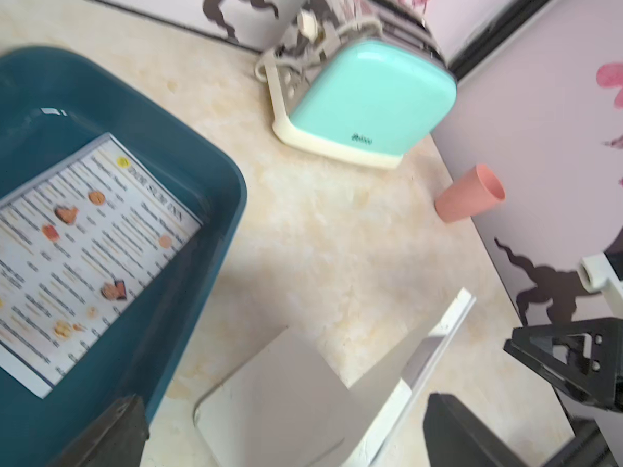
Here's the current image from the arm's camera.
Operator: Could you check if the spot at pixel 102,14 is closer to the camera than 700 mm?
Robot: yes
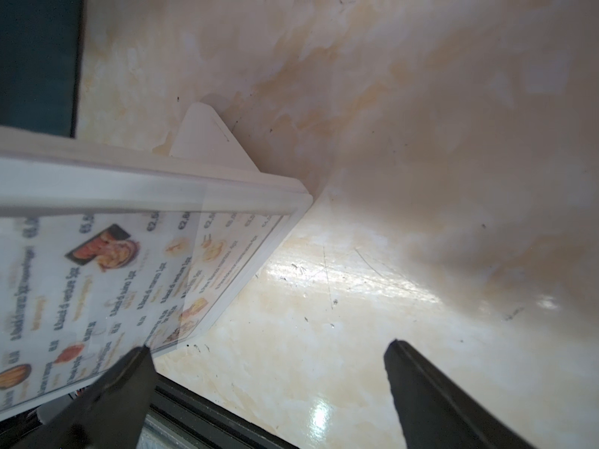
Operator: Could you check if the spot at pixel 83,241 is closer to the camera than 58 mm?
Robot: no
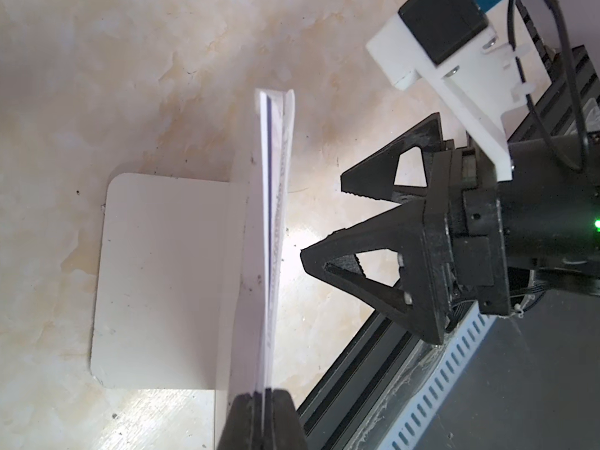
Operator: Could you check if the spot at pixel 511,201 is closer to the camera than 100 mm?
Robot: no
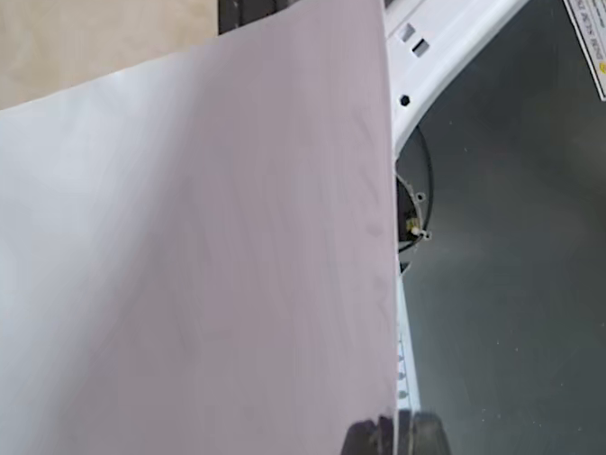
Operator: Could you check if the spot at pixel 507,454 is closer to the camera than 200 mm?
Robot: no
